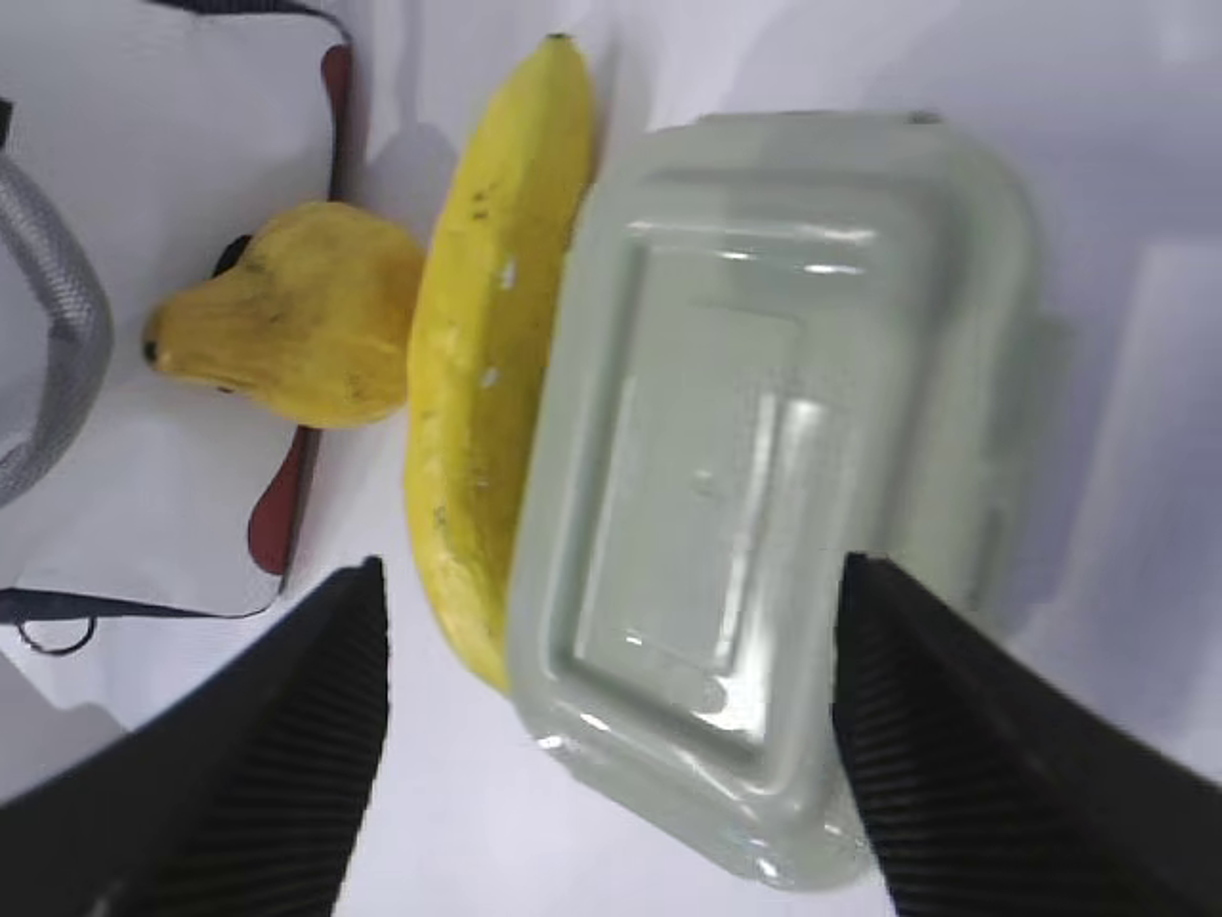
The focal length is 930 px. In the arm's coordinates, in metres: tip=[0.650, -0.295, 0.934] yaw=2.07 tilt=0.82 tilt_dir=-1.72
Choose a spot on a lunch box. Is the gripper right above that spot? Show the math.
Lunch box: pixel (766, 476)
Going straight down, the gripper lands at: (814, 574)
Offset right in the picture ≈ -0.009 m
Offset up in the picture ≈ 0.016 m
Picture right, in the arm's axes = (cos(yaw), sin(yaw)) = (cos(2.07), sin(2.07)) = (-0.479, 0.878)
Picture up, in the arm's axes = (-sin(yaw), cos(yaw)) = (-0.878, -0.479)
Move = offset right × picture right + offset up × picture up = -0.009 × (-0.479, 0.878) + 0.016 × (-0.878, -0.479) = (-0.010, -0.016) m
Goal = tip + move = (0.650, -0.295) + (-0.010, -0.016) = (0.640, -0.311) m
Distance to move = √((-0.010)² + (-0.016)²) = 0.019 m
Lined up (within 0.02 m)? 0.019 < 0.02, so yes
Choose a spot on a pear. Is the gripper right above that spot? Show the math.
Pear: pixel (294, 316)
Going straight down, the gripper lands at: (814, 574)
Offset right in the picture ≈ -0.173 m
Offset up in the picture ≈ 0.063 m
Picture right, in the arm's axes = (cos(yaw), sin(yaw)) = (cos(2.07), sin(2.07)) = (-0.479, 0.878)
Picture up, in the arm's axes = (-sin(yaw), cos(yaw)) = (-0.878, -0.479)
Move = offset right × picture right + offset up × picture up = -0.173 × (-0.479, 0.878) + 0.063 × (-0.878, -0.479) = (0.028, -0.182) m
Goal = tip + move = (0.650, -0.295) + (0.028, -0.182) = (0.678, -0.477) m
Distance to move = √(0.028² + (-0.182)²) = 0.184 m
Lined up (within 0.02 m)? 0.184 ≥ 0.02, so no
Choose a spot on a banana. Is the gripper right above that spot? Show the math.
Banana: pixel (487, 344)
Going straight down, the gripper lands at: (814, 574)
Offset right in the picture ≈ -0.117 m
Offset up in the picture ≈ 0.052 m
Picture right, in the arm's axes = (cos(yaw), sin(yaw)) = (cos(2.07), sin(2.07)) = (-0.479, 0.878)
Picture up, in the arm's axes = (-sin(yaw), cos(yaw)) = (-0.878, -0.479)
Move = offset right × picture right + offset up × picture up = -0.117 × (-0.479, 0.878) + 0.052 × (-0.878, -0.479) = (0.010, -0.128) m
Goal = tip + move = (0.650, -0.295) + (0.010, -0.128) = (0.660, -0.423) m
Distance to move = √(0.010² + (-0.128)²) = 0.128 m
Lined up (within 0.02 m)? 0.128 ≥ 0.02, so no
